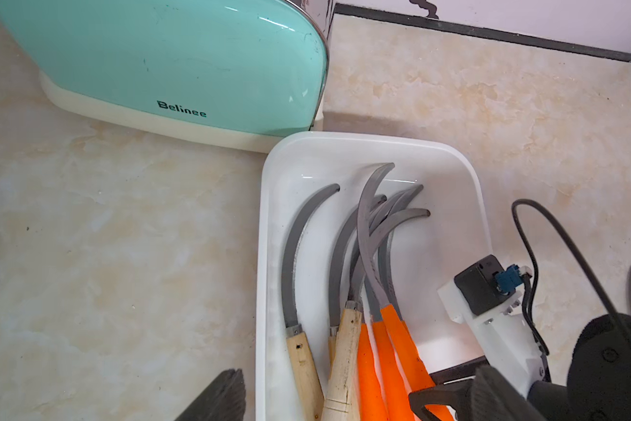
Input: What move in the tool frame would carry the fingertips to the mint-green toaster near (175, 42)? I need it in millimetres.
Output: Left 131 mm / up 80 mm / forward 199 mm.
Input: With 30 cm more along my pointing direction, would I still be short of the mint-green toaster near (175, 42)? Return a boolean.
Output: False
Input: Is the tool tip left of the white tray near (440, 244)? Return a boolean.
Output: True
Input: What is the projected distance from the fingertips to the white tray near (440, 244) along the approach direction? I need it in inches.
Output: 11.3 in.
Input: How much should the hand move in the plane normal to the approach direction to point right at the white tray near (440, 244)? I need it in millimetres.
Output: Right 110 mm / down 143 mm.
